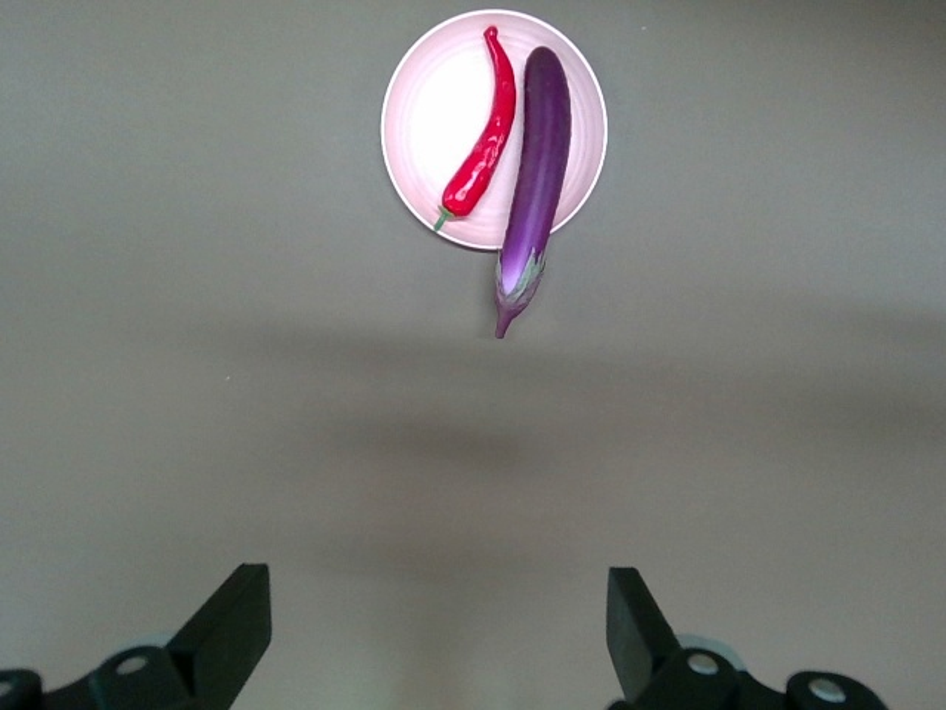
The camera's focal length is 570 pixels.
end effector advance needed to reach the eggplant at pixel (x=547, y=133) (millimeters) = 327
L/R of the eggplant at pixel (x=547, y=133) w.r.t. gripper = right
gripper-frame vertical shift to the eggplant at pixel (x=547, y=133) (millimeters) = 222 up
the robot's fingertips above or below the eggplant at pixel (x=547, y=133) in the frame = below
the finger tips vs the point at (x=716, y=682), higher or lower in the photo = higher
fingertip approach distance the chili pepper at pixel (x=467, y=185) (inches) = 14
